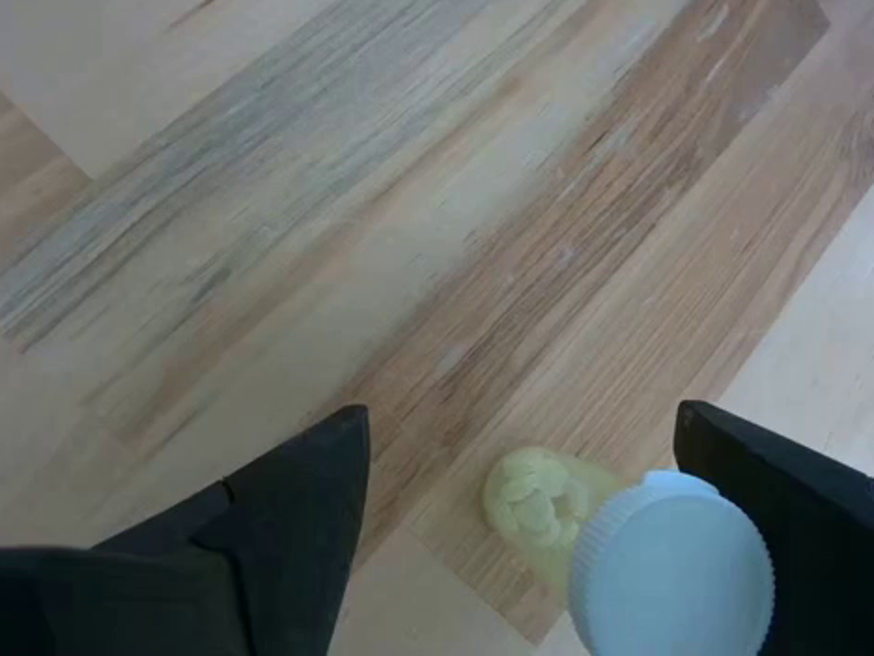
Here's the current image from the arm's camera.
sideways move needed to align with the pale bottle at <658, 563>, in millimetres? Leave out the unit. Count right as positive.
+11
